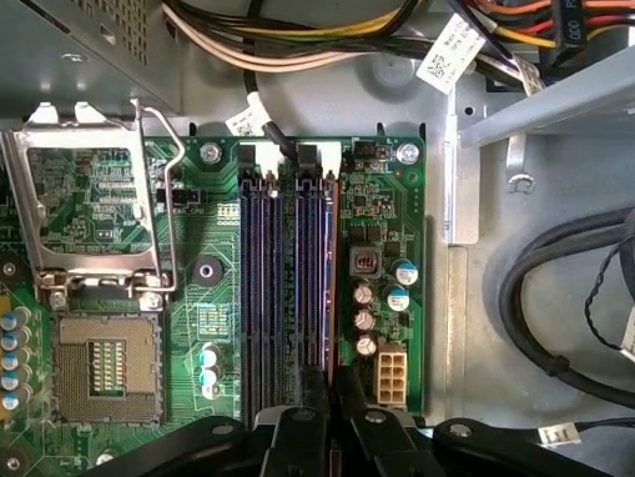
Before the grasp: does the open processor socket at [109, 365] fit within a 0.6 in grip aperture? Format: JSON
=> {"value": false}
How far is the ram at [331, 285] from where the picture was taken, in inches? Roughly is fine. Format: JSON
=> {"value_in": 7}
